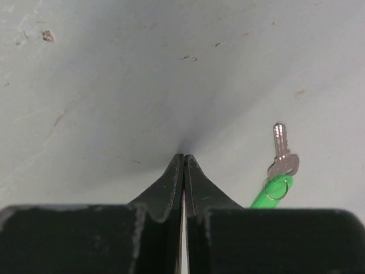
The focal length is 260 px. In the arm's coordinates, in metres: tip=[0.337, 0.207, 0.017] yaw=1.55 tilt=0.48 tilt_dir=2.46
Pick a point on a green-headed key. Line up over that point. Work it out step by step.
Green-headed key: at (278, 181)
Going straight down, the gripper lands at: (181, 154)
Gap right in the picture ≈ 0.075 m
Gap up in the picture ≈ -0.042 m
Picture right, in the arm's axes = (cos(yaw), sin(yaw)) = (cos(1.55), sin(1.55)) = (0.021, 1.000)
Picture up, in the arm's axes = (-sin(yaw), cos(yaw)) = (-1.000, 0.021)
Move = gap right * picture right + gap up * picture up = 0.075 * (0.021, 1.000) + (-0.042) * (-1.000, 0.021) = (0.044, 0.074) m
Target = tip + move = (0.337, 0.207) + (0.044, 0.074) = (0.381, 0.281) m
Distance to move = sqrt(0.044^2 + 0.074^2) = 0.086 m
Lined up to begin with (within 0.02 m)? 0.086 >= 0.02, so no
